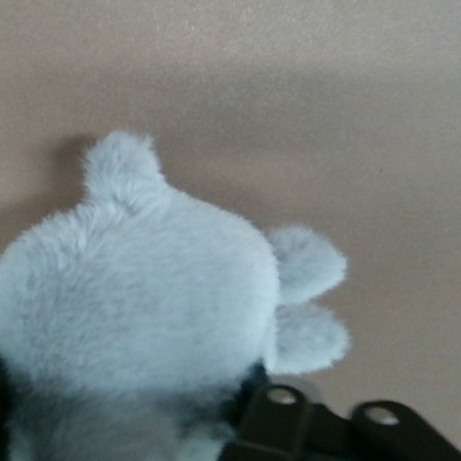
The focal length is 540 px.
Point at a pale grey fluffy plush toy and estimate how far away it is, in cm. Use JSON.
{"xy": [134, 304], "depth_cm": 11.9}
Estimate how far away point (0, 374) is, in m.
0.128
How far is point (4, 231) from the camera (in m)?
0.165
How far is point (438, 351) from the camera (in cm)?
22.3
